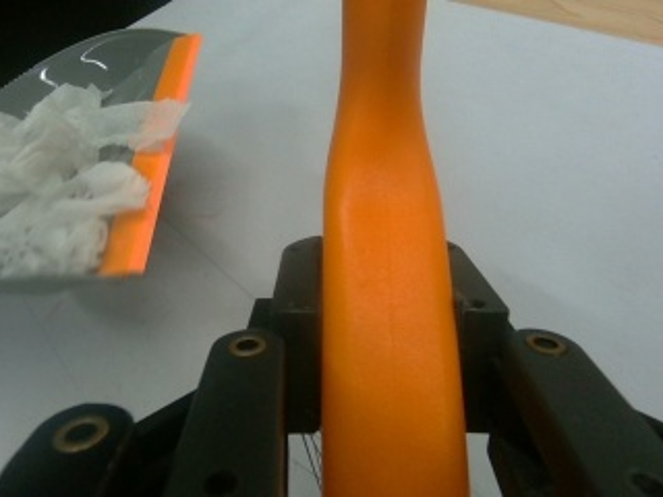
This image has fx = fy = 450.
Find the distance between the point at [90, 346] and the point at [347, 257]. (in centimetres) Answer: 20.7 cm
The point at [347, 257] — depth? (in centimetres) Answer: 8.2 cm
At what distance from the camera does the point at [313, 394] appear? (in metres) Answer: 0.078 m
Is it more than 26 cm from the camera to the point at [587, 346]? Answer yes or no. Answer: No
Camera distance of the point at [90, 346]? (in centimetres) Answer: 23.5 cm
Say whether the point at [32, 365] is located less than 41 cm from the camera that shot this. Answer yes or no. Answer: Yes
